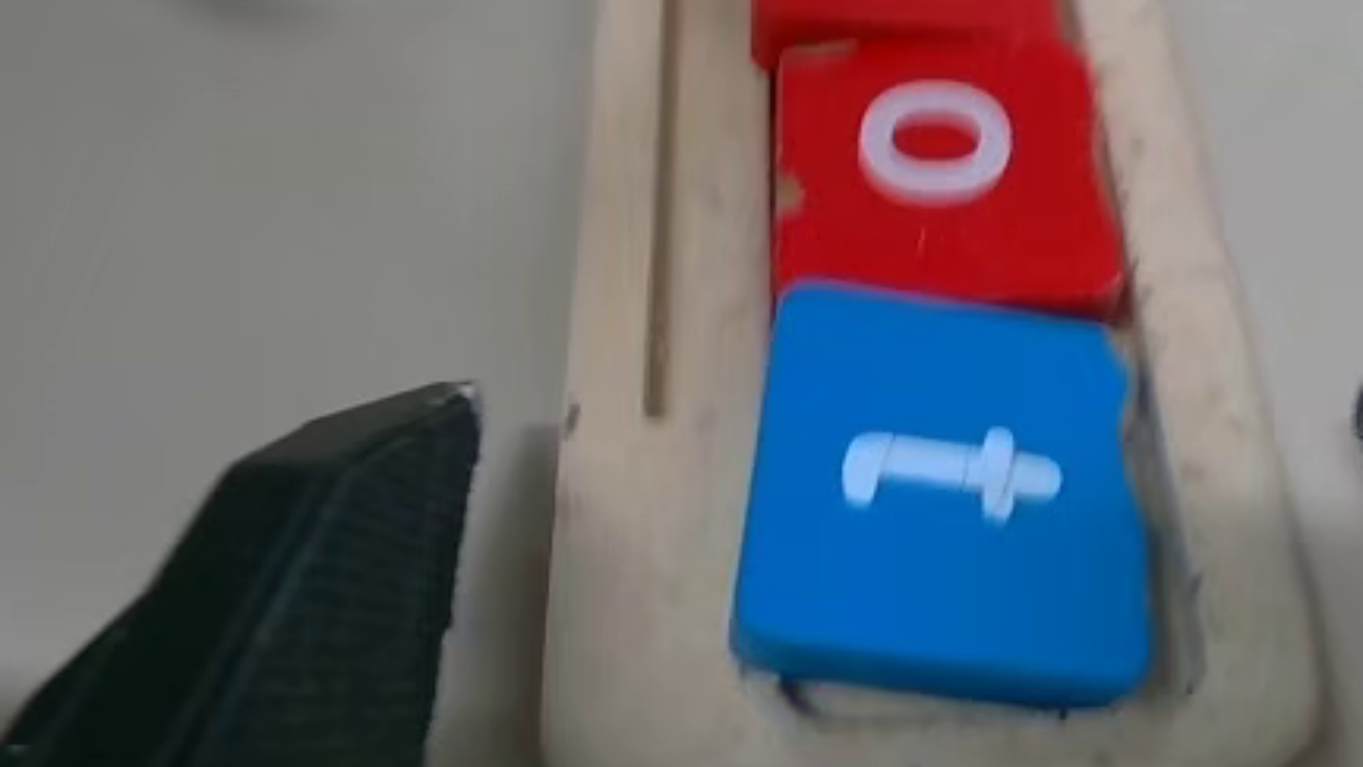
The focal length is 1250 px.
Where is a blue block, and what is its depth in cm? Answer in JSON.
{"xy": [941, 528], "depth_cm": 9.1}
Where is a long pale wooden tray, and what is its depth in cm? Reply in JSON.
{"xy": [654, 724], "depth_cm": 9.5}
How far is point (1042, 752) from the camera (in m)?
0.093
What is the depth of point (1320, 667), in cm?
9.6
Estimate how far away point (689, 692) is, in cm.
9.6
